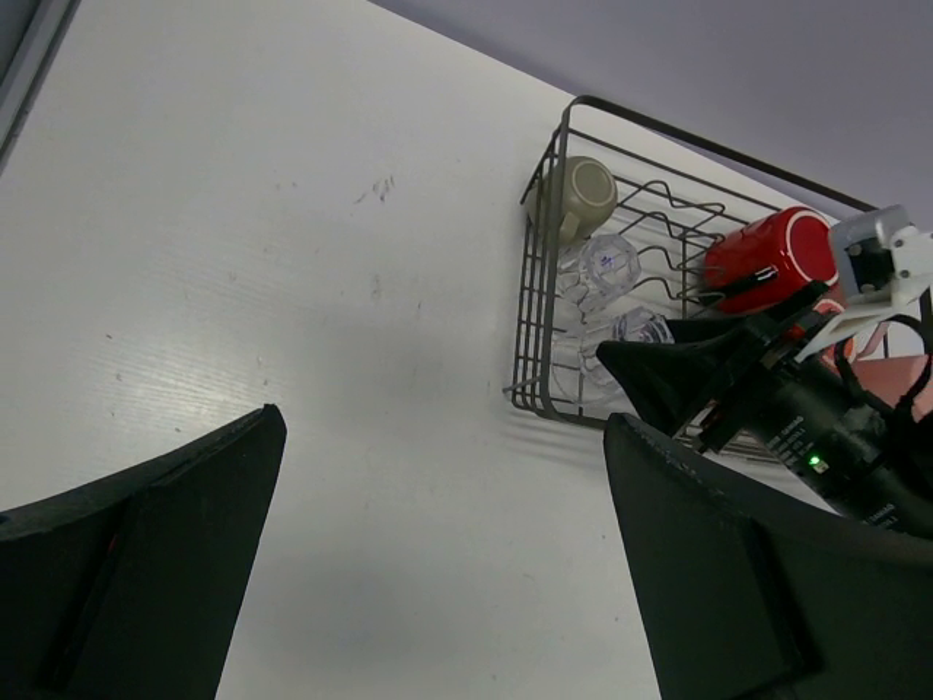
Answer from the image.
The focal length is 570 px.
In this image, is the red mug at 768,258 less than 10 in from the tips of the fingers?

No

